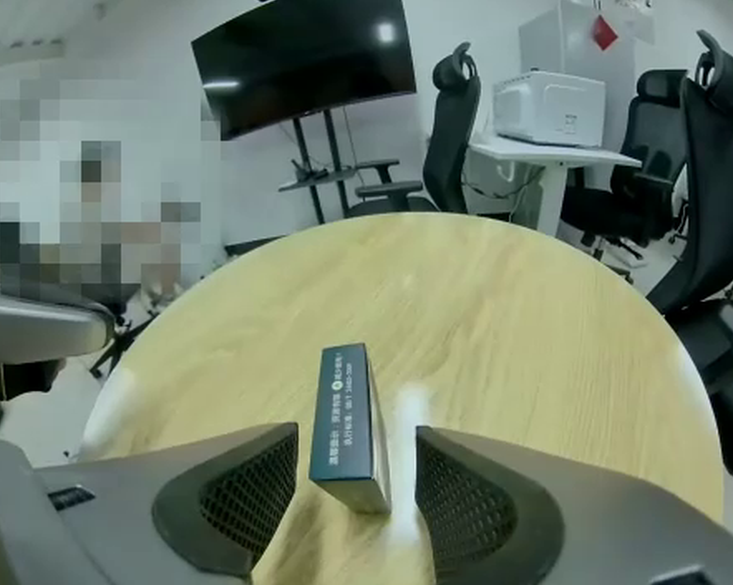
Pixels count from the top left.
Q1. Straight-line distance, pixel (x=237, y=174) to pixel (x=246, y=156) (meters)? Leave out the unit.
A1. 0.22

Q2. Straight-line distance, pixel (x=350, y=82) to pixel (x=317, y=143) (meters)? Leave out the unit.
A2. 0.76

Q3. Straight-line distance, pixel (x=402, y=203) to pixel (x=183, y=95) (meters)? Leave out the unit.
A3. 2.72

